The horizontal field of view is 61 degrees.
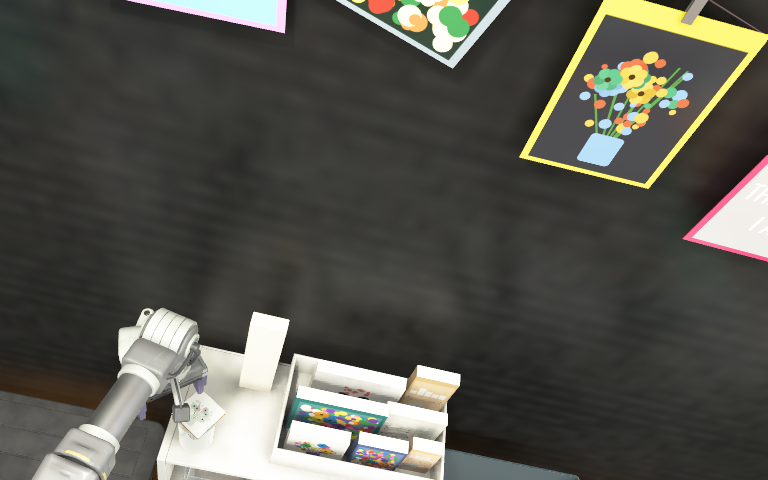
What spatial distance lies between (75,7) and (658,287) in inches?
43.23

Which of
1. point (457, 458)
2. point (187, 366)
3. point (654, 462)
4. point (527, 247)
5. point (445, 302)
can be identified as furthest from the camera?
point (654, 462)

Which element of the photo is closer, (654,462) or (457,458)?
(457,458)

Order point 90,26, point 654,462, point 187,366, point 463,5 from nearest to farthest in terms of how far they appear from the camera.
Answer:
point 463,5 → point 90,26 → point 187,366 → point 654,462

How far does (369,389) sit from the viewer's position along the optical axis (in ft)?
4.71

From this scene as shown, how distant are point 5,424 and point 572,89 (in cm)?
176.7

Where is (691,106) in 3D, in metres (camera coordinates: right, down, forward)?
(0.416, -0.181, 0.879)

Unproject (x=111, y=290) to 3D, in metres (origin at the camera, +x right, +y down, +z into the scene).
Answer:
(-0.617, 0.114, 1.472)

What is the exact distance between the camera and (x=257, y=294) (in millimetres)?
1420

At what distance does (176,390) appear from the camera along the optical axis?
3.270 ft

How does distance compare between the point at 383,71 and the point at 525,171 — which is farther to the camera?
the point at 525,171

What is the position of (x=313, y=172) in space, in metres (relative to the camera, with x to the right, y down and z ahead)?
(-0.120, -0.115, 1.106)

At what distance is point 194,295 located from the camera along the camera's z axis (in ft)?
4.76

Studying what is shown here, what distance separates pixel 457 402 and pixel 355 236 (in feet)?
2.31

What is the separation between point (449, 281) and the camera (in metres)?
1.31

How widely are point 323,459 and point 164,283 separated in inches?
20.29

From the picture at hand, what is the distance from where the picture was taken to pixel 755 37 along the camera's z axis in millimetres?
792

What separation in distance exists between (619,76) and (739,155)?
0.894ft

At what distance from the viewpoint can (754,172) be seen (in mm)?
953

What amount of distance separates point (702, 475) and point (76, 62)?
6.381ft

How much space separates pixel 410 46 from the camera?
2.933 ft

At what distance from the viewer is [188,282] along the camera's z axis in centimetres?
141.2

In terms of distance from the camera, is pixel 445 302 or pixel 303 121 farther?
pixel 445 302
